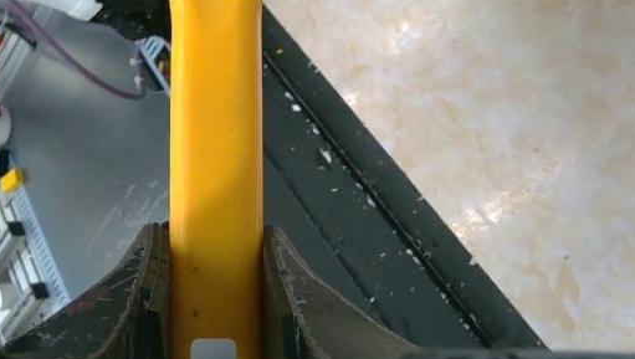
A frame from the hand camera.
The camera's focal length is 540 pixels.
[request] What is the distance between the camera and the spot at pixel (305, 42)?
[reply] 56 centimeters.
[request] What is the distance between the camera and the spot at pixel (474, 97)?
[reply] 48 centimeters.
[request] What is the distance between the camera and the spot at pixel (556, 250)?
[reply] 45 centimeters.
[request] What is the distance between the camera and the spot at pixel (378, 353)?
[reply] 7 centimeters.
